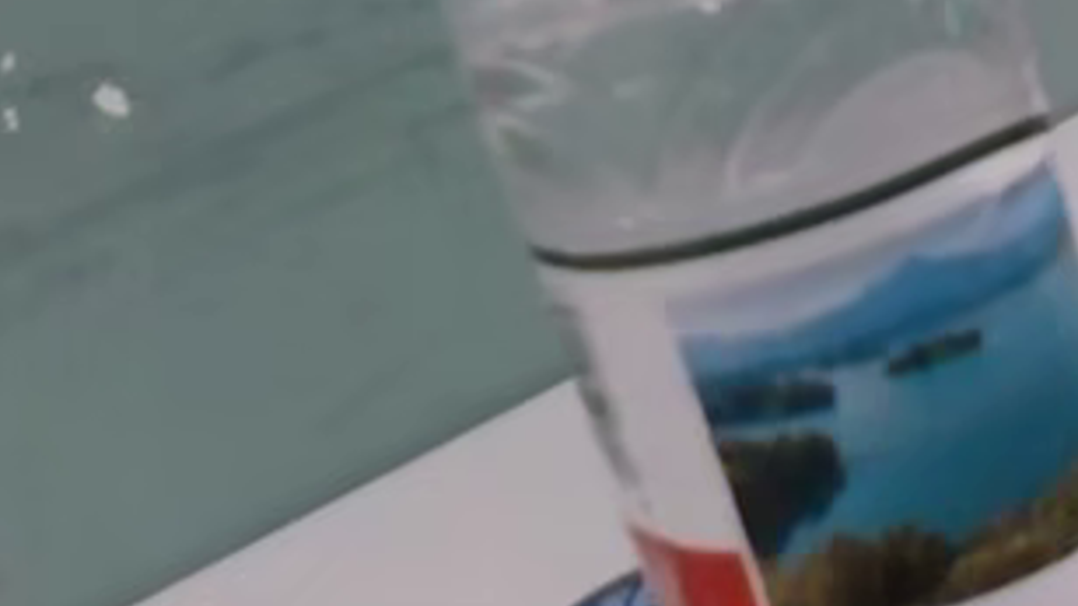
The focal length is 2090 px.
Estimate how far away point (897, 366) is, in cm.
22.3
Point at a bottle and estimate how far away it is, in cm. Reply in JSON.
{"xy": [740, 19], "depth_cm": 21.5}
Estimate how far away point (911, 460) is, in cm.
22.6
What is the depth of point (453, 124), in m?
0.585
